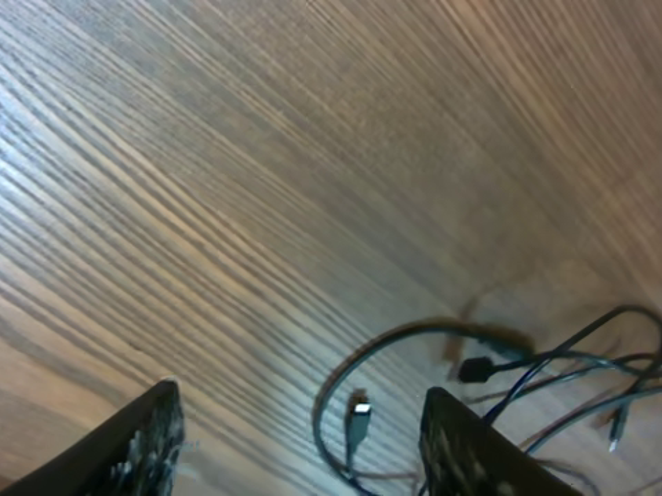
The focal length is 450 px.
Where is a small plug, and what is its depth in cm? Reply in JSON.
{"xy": [476, 369], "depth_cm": 25.8}
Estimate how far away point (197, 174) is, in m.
0.19
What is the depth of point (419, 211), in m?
0.21
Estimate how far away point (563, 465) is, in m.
0.31
